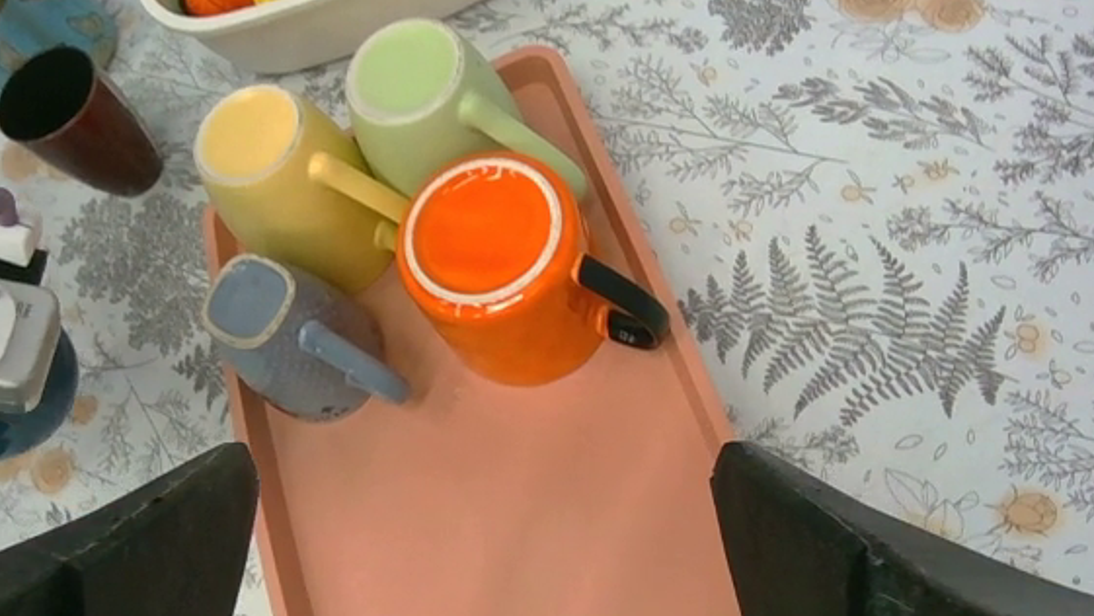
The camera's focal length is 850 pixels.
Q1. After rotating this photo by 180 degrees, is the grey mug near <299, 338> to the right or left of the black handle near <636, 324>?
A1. Right.

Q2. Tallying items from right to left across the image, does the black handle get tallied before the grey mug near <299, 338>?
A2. Yes.

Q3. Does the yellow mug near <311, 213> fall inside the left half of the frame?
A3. Yes.

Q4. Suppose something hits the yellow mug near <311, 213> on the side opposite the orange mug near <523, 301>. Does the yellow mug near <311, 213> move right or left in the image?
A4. Right.

